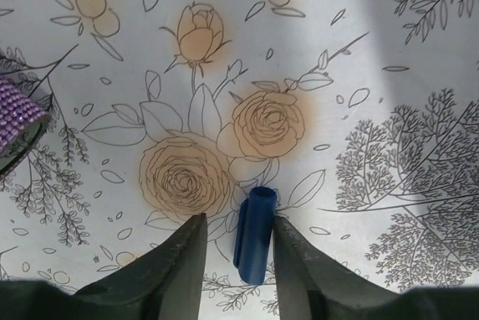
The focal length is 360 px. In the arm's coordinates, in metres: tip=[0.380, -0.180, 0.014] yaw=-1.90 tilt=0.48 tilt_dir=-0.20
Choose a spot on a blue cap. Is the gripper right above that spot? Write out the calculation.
Blue cap: at (255, 227)
Spot straight below the gripper: (238, 223)
Offset right in the image ≈ 0.007 m
Offset up in the image ≈ 0.001 m
Image right, in the arm's axes = (cos(yaw), sin(yaw)) = (cos(-1.90), sin(-1.90)) = (-0.323, -0.946)
Image up, in the arm's axes = (-sin(yaw), cos(yaw)) = (0.946, -0.323)
Move = offset right · image right + offset up · image up = 0.007 · (-0.323, -0.946) + 0.001 · (0.946, -0.323) = (-0.001, -0.007) m
Goal = tip + move = (0.380, -0.180) + (-0.001, -0.007) = (0.379, -0.187) m
Length of the move = √((-0.001)² + (-0.007)²) = 0.007 m
Lined up (within 0.02 m)? 0.007 < 0.02, so yes
